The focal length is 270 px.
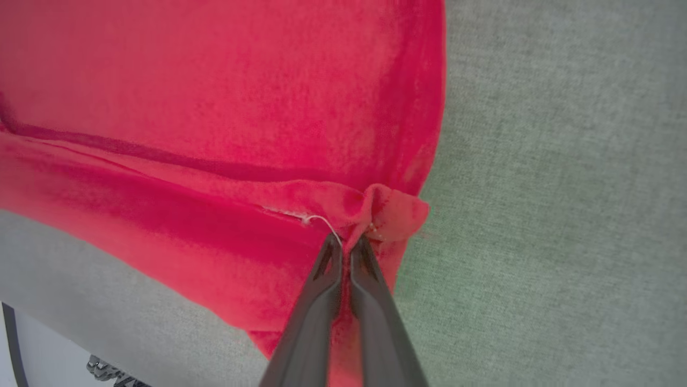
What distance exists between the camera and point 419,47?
0.109m

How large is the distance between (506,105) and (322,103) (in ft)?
0.260

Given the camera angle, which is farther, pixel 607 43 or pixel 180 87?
pixel 180 87

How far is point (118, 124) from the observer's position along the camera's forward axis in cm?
15.6

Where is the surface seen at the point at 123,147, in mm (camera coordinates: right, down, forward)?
(-133, -27, 157)

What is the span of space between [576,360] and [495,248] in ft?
0.245

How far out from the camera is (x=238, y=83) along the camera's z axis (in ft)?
0.436

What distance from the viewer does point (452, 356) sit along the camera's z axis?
0.136 meters

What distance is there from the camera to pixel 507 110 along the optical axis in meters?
0.108

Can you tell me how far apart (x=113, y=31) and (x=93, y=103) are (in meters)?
0.046

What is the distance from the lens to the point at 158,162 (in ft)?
0.495

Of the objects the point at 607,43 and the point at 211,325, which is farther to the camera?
the point at 211,325

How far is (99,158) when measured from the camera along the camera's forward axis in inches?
6.31

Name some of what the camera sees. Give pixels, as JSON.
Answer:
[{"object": "loose white thread", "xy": [333, 231]}]

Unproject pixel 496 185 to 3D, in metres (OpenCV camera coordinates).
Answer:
(0.067, -0.003, 0.113)

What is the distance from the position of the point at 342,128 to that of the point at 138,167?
0.125 metres

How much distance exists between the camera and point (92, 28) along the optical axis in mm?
147
